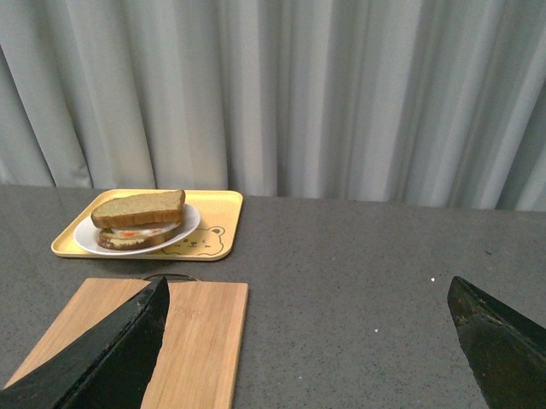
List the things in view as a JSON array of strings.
["sandwich", "white plate", "yellow tray", "wooden board", "dark grey tabletop", "grey curtain", "black gripper fingers"]
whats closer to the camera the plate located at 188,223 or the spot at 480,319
the spot at 480,319
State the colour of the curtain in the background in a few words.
light grey
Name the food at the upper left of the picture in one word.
sandwich
